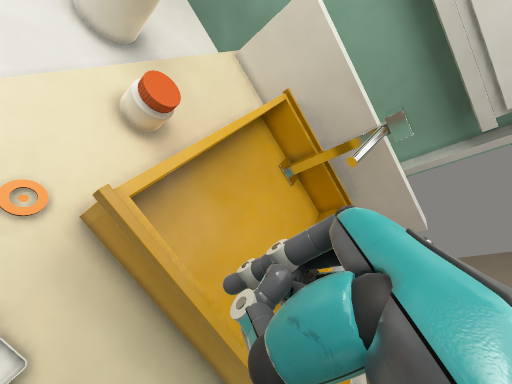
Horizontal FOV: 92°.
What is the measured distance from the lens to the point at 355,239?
0.222 ft

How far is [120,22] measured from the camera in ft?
2.324

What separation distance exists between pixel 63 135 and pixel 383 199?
130.1cm

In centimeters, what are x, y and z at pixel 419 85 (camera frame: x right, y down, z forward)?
(106.5, -69.4, 160.4)

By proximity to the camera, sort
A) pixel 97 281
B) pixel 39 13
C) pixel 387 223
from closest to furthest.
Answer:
pixel 387 223 < pixel 97 281 < pixel 39 13

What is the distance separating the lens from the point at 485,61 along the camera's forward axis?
1.287 meters

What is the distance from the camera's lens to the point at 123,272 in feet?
1.809

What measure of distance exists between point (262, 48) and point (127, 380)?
1265 millimetres

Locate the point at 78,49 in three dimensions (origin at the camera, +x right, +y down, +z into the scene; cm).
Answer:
(-48.8, -39.1, 67.6)

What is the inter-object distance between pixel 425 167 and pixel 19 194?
6.666ft

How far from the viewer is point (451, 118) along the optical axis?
5.309ft

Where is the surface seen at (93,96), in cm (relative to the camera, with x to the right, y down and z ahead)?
(-41.3, -24.3, 62.5)

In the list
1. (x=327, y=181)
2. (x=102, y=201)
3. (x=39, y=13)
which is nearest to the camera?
(x=102, y=201)

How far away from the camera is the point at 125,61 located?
77.8 cm

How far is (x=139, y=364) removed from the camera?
1.705ft

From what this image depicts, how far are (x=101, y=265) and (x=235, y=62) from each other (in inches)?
41.81

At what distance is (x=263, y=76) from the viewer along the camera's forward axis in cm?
120.7

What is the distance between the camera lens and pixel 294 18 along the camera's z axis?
40.65 inches

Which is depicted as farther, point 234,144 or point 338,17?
point 338,17

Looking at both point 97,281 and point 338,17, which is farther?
point 338,17

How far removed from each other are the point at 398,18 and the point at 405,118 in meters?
1.073

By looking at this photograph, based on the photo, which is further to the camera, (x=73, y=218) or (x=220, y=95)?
(x=220, y=95)

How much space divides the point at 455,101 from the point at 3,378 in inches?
87.20
